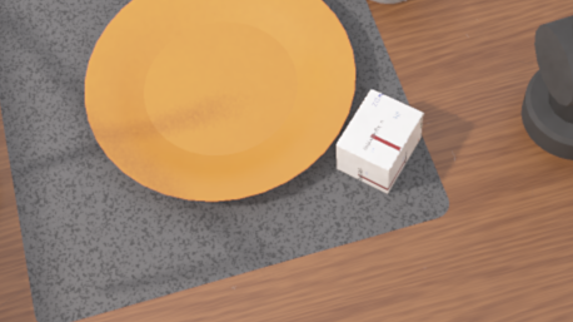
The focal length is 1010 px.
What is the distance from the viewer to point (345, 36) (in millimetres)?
998

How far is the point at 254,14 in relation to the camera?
1037 mm

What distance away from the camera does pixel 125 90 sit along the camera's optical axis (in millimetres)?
1003

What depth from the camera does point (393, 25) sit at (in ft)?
3.377

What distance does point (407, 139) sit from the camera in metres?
0.916

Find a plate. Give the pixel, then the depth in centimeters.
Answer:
(219, 83), 100.7 centimeters

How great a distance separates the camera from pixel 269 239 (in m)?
0.934

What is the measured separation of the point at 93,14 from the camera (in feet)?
3.476

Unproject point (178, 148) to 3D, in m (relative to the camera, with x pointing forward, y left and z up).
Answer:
(0.976, 0.105, 0.012)

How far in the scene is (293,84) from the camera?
1001mm
